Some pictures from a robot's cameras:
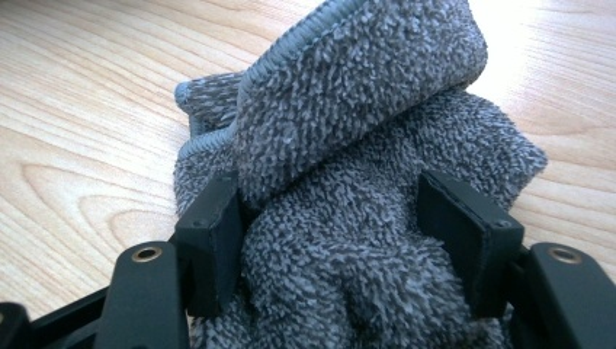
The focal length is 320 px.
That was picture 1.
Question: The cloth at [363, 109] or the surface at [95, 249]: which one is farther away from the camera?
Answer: the surface at [95, 249]

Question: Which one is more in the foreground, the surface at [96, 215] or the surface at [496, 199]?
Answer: the surface at [496, 199]

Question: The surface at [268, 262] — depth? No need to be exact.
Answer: 3 inches

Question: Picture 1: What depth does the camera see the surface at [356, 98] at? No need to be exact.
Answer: 3 inches

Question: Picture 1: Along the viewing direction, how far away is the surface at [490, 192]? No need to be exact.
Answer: 4 inches

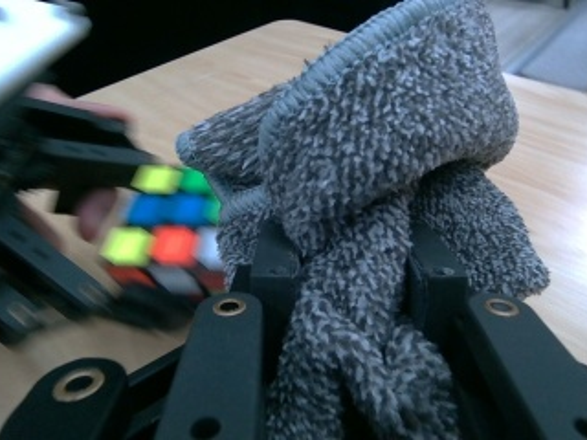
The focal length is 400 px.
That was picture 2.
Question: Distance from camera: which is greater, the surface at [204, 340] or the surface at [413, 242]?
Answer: the surface at [413, 242]

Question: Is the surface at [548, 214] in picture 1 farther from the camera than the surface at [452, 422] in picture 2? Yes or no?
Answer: yes

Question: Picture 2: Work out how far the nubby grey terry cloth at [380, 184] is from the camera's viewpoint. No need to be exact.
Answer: 3 inches

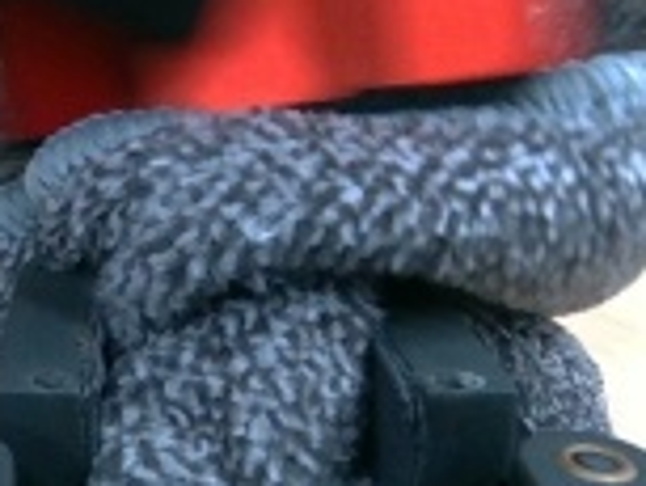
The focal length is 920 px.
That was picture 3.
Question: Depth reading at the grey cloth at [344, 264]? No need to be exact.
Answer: 3 inches

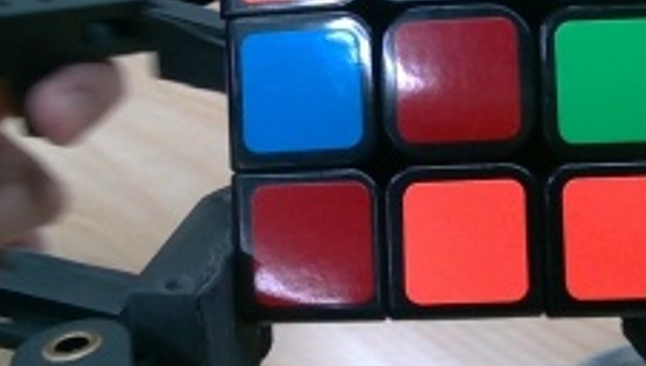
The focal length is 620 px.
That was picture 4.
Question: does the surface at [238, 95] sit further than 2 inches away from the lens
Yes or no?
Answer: yes

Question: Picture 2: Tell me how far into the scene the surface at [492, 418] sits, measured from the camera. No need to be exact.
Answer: 2 inches

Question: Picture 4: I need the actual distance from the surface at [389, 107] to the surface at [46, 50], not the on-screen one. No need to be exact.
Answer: 5 inches

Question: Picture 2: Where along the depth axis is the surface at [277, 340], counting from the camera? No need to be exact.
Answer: 3 inches

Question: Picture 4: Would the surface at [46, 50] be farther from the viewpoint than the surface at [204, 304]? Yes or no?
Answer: yes

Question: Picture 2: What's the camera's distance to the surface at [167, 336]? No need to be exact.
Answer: 9 inches

